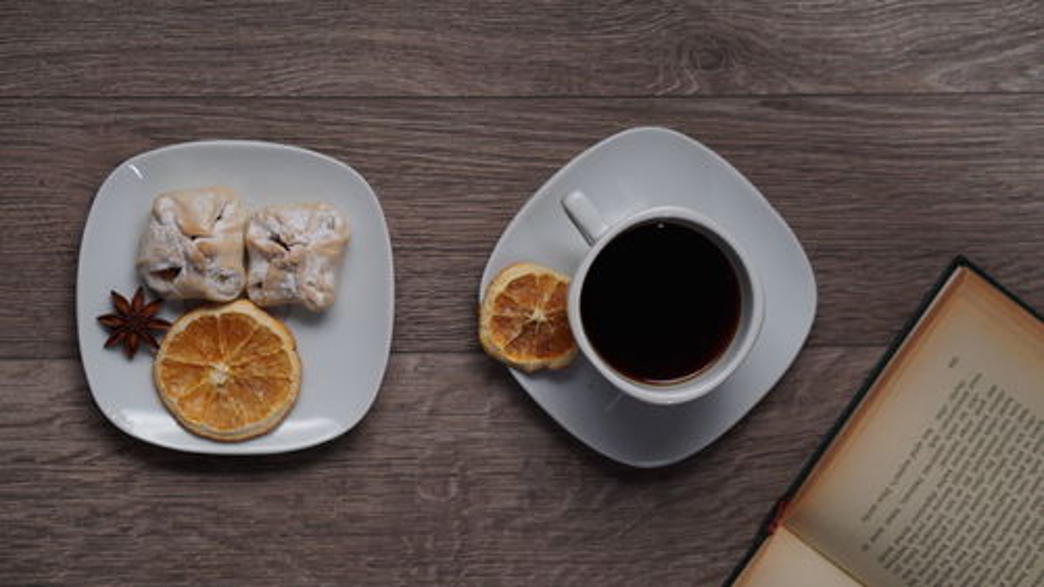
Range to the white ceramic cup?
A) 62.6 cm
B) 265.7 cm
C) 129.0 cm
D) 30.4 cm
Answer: A
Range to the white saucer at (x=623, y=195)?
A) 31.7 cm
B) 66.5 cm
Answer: B
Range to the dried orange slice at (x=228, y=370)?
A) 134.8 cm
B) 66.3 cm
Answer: B
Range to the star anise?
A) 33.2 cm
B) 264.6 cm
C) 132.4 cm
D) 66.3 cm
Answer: D
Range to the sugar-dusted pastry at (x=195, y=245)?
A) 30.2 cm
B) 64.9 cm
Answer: B
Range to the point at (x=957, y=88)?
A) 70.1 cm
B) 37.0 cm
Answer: A
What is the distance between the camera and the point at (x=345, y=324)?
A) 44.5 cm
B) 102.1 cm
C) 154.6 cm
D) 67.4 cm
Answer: D
